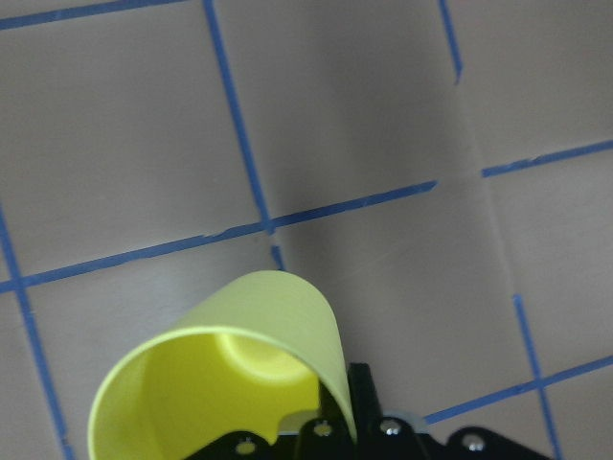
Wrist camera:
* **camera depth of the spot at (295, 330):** 13.2 cm
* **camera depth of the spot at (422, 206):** 48.2 cm
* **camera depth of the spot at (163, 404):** 16.6 cm
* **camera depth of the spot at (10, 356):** 40.2 cm
